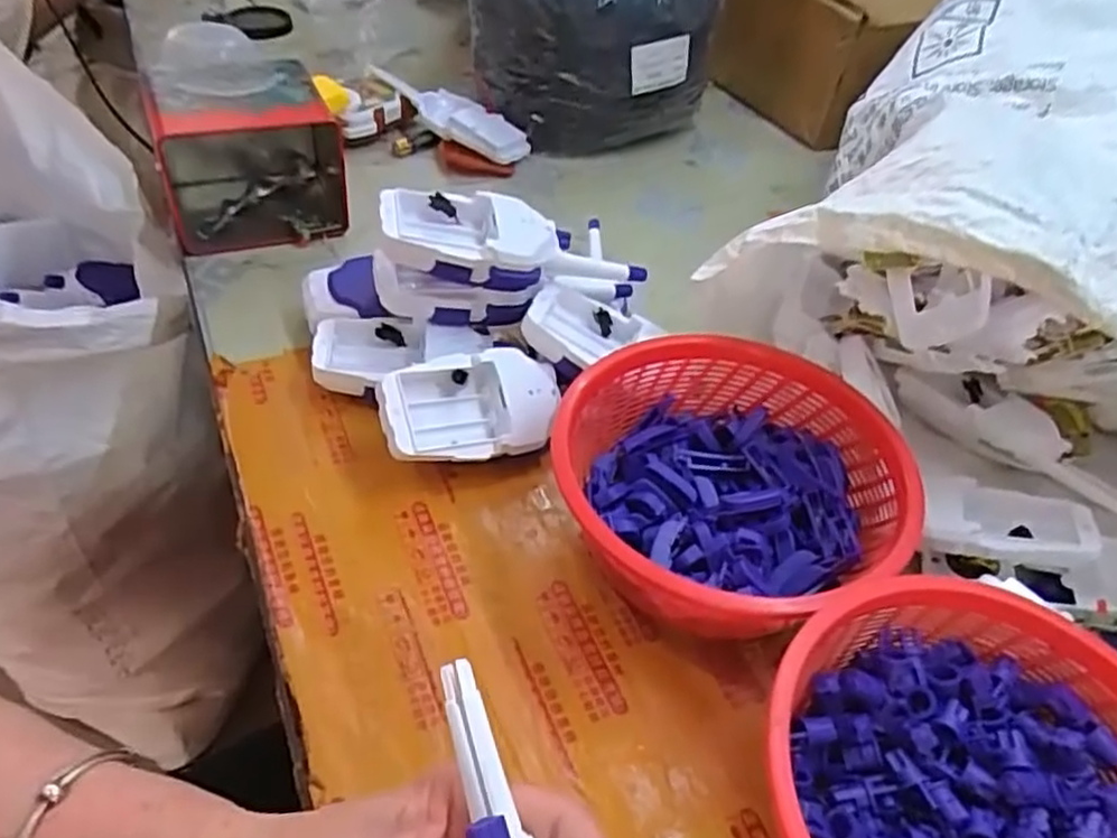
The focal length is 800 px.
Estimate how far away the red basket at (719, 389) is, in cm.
43.1
